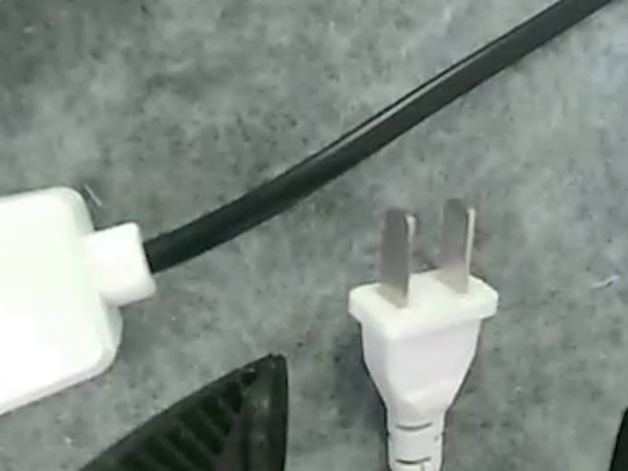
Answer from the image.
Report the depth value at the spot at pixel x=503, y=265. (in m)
0.152 m
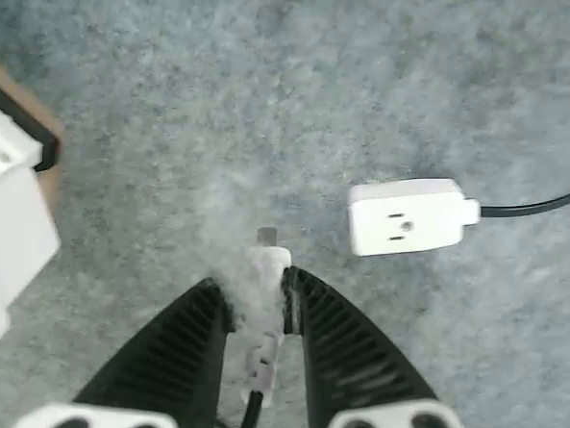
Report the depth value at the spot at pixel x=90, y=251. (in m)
0.222 m
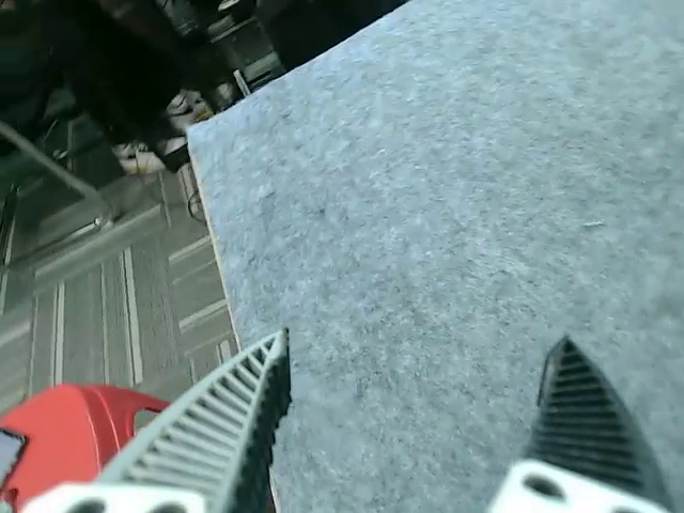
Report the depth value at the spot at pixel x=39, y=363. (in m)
1.488 m
